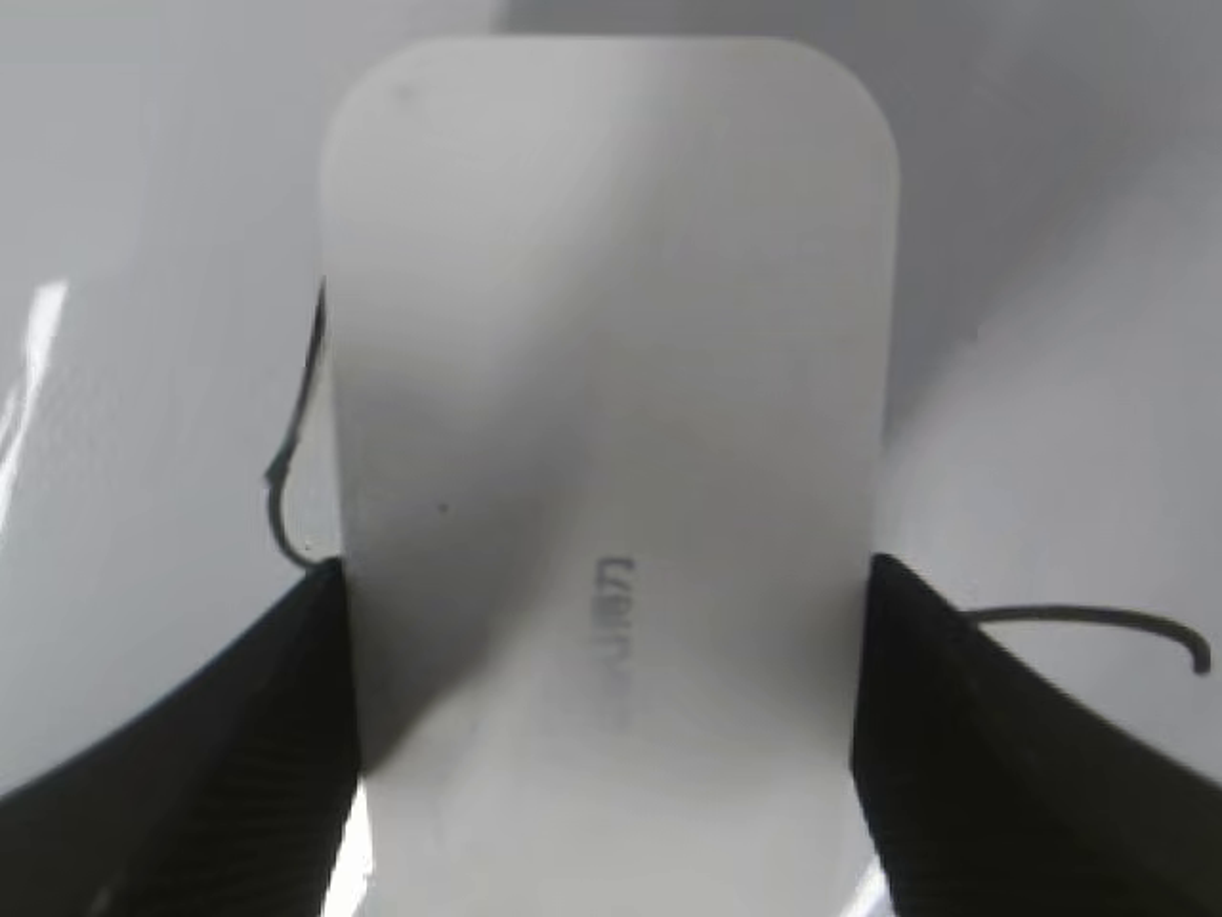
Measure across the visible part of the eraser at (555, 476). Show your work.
True span ≈ 6.0 cm
Edges: (338, 476), (875, 476)
Span in the image = 875 - 338 = 537 px
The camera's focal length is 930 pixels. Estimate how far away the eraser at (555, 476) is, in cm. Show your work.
Distance = focal length × true span / span in the image = 930 × 6.0 / 537 = 10.4 cm
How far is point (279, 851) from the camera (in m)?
0.086
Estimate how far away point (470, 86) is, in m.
0.096
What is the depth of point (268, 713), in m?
0.084
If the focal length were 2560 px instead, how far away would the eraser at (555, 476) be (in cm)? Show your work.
Distance = focal length × true span / span in the image = 2560 × 6.0 / 537 = 28.6 cm
